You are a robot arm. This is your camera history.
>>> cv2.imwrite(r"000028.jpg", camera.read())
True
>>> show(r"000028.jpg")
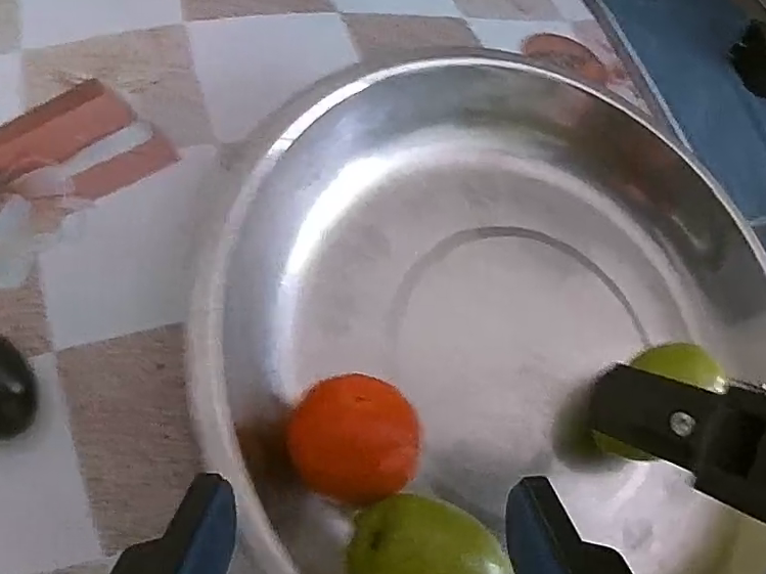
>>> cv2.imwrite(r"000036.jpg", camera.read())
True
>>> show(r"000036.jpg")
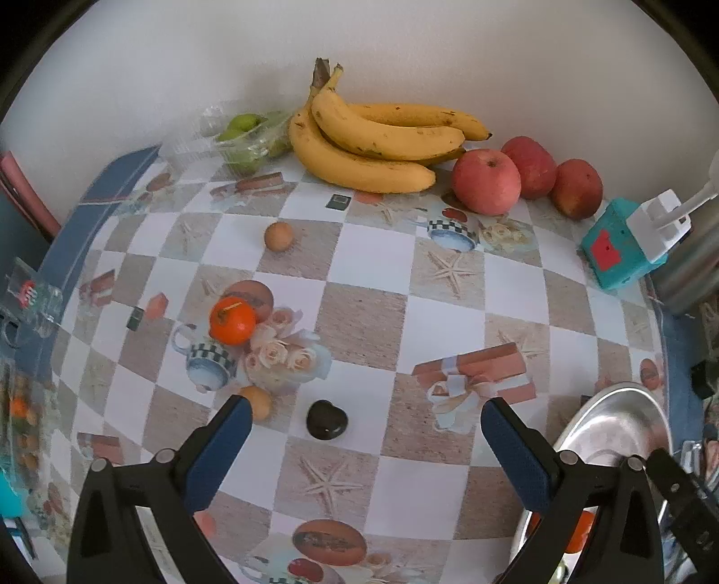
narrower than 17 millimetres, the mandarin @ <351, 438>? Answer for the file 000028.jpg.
No
